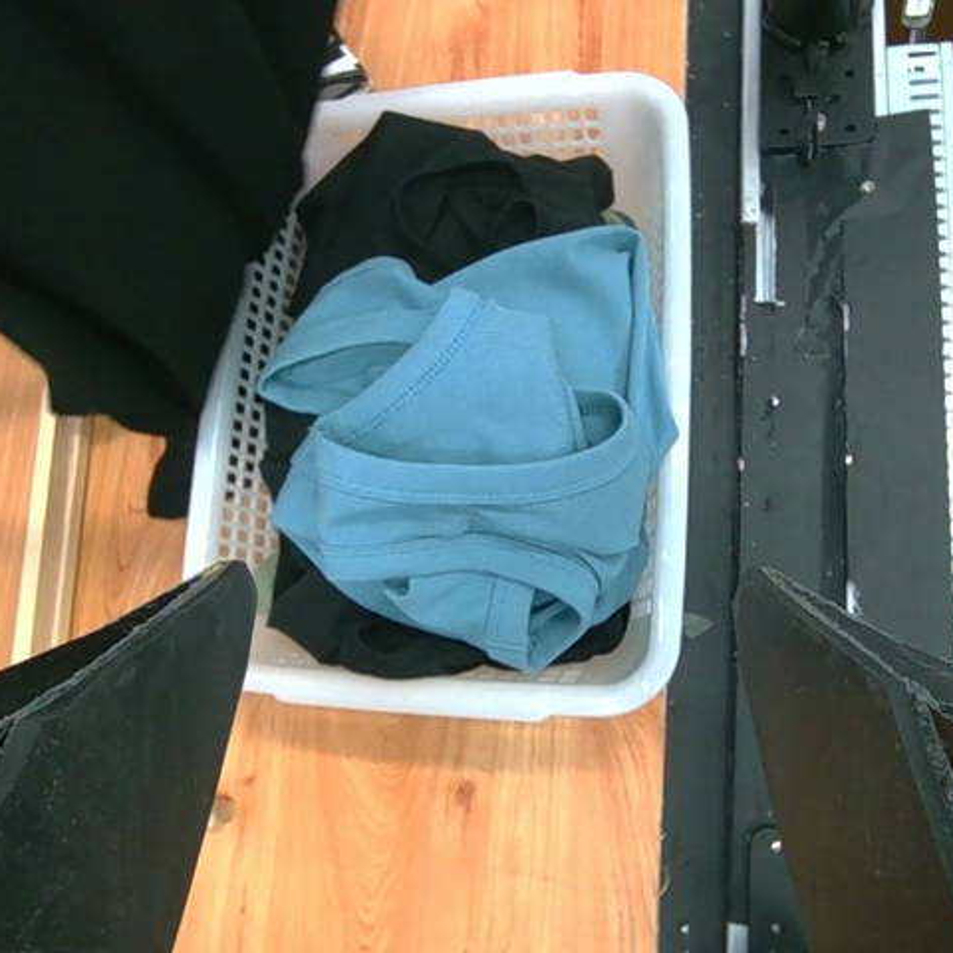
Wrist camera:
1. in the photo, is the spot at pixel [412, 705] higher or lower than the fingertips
lower
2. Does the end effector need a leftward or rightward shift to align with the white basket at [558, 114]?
right
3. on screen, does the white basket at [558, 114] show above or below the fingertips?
above
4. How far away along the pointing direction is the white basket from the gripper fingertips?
39.6 cm
